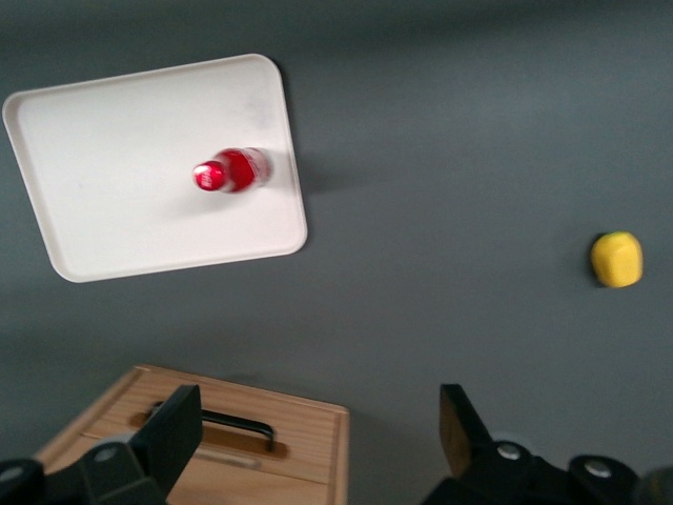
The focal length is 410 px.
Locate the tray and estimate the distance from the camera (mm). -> x=116, y=201, 567 millimetres
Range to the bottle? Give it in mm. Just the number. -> 410
